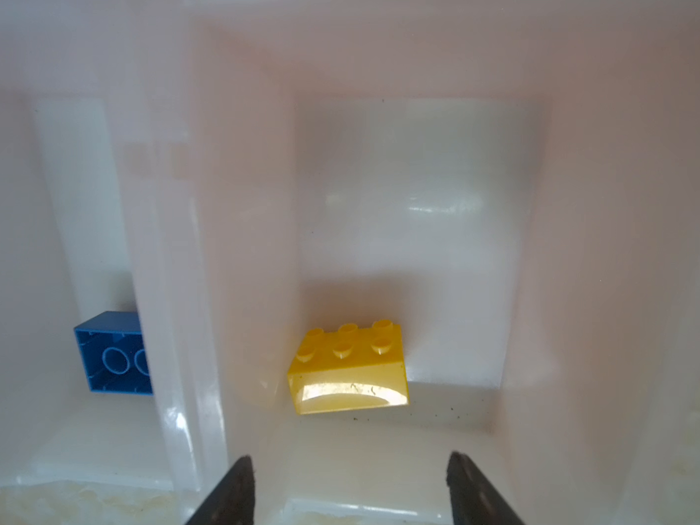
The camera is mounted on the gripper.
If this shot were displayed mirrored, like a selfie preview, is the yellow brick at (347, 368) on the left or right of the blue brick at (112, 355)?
Left.
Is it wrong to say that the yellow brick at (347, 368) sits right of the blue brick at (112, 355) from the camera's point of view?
No.
